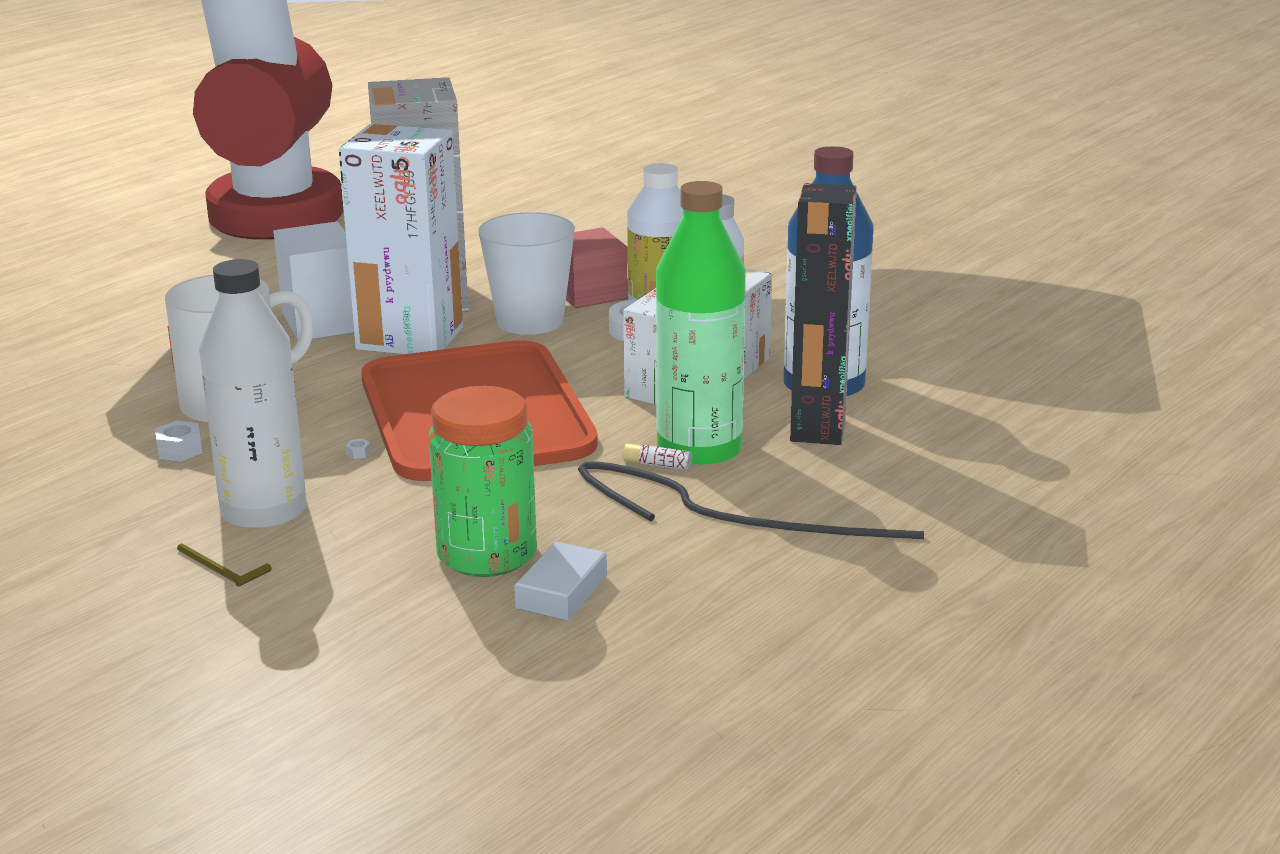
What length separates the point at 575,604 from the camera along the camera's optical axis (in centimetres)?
116.0

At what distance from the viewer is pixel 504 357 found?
1.510 m

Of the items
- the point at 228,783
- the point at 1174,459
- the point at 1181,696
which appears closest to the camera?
the point at 228,783

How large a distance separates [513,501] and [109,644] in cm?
27.0

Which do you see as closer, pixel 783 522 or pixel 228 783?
pixel 228 783

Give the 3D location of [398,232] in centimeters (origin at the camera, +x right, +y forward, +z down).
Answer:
(-19.7, 147.3, -15.9)

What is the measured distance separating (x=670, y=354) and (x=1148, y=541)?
1.182 ft

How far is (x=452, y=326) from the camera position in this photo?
1546mm

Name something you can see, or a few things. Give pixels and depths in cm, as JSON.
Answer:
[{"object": "nut", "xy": [358, 448], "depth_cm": 135.3}, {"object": "bottle", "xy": [700, 332], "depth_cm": 129.5}]

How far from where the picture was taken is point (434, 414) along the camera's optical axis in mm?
1168

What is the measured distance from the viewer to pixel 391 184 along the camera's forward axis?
1.455 m

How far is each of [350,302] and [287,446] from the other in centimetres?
32.4

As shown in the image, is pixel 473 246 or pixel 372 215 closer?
pixel 372 215

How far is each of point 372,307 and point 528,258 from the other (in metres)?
0.137

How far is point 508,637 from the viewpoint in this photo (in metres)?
1.139

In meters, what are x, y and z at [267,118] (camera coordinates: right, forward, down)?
(-0.355, 1.719, -0.294)

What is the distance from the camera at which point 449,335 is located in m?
1.541

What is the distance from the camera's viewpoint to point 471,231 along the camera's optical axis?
1785 millimetres
